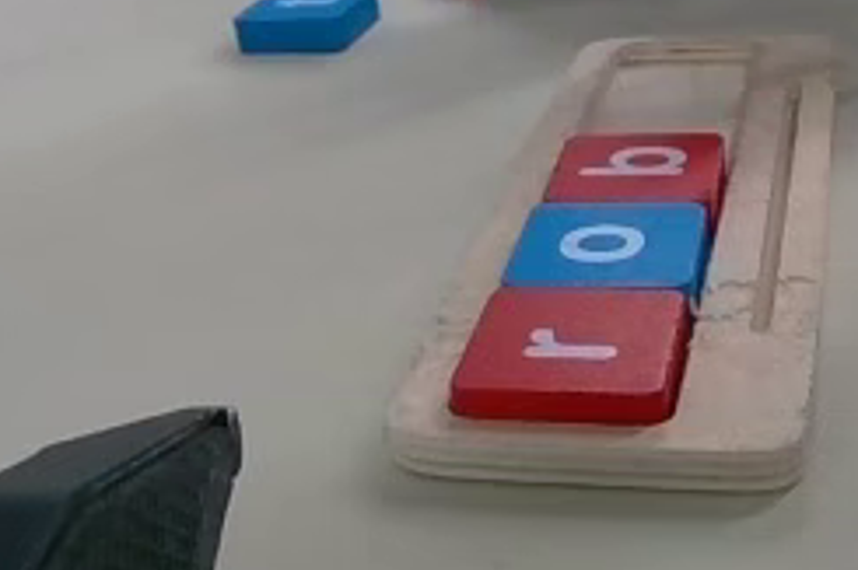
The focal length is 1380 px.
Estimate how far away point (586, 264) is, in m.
0.23
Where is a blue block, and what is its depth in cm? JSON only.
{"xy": [618, 246], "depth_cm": 23.2}
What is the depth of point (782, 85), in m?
0.30
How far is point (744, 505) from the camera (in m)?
0.19
